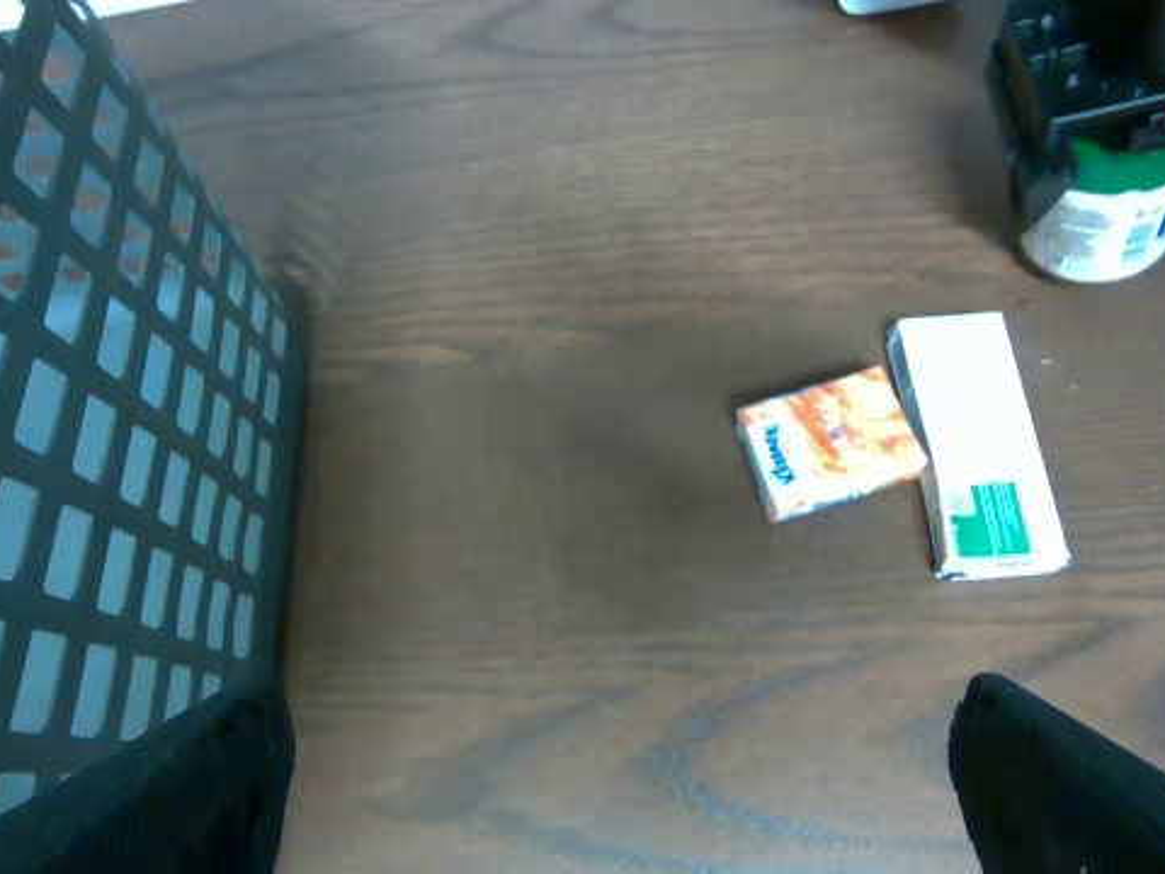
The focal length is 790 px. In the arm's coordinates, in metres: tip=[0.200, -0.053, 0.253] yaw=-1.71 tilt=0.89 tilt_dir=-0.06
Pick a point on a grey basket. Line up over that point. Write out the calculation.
Grey basket: pixel (71, 353)
Where the gripper would land: (679, 776)
Offset right in the picture ~ -0.176 m
Offset up in the picture ~ 0.113 m
Picture right, in the arm's axes = (cos(yaw), sin(yaw)) = (cos(-1.71), sin(-1.71)) = (-0.139, -0.990)
Picture up, in the arm's axes = (-sin(yaw), cos(yaw)) = (0.990, -0.139)
Move = offset right * picture right + offset up * picture up = -0.176 * (-0.139, -0.990) + 0.113 * (0.990, -0.139) = (0.136, 0.159) m
Target = tip + move = (0.200, -0.053) + (0.136, 0.159) = (0.336, 0.106) m
Distance to move = sqrt(0.136**2 + 0.159**2) = 0.209 m
Lined up before the move (within 0.02 m)? 0.209 >= 0.02, so no
